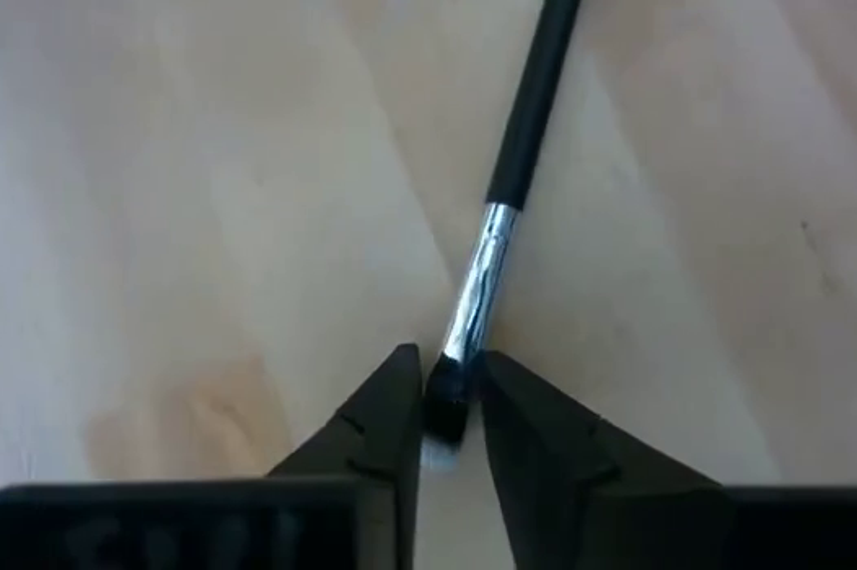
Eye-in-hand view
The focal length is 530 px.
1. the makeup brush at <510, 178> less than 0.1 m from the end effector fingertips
Yes
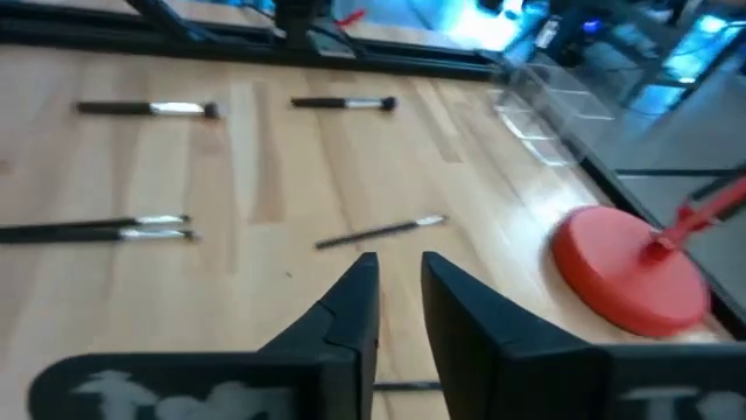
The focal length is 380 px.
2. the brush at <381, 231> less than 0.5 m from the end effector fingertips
Yes
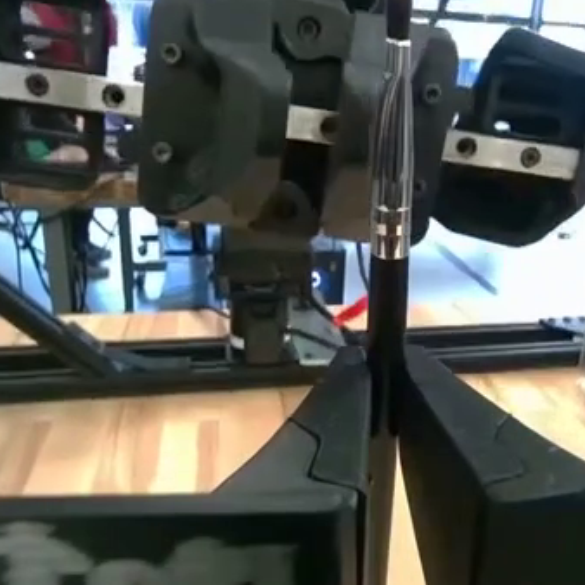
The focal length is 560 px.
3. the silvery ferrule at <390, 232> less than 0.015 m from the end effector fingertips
No
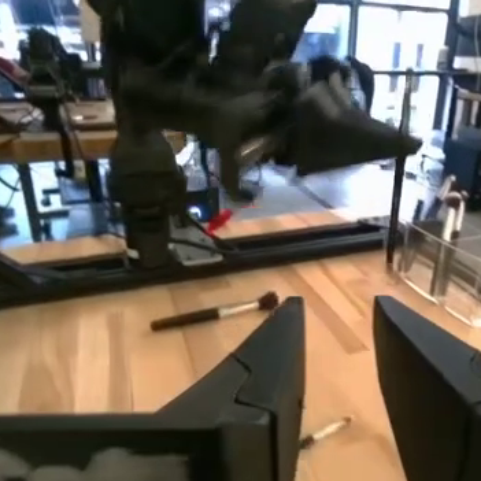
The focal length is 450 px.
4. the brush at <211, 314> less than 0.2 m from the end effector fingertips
No
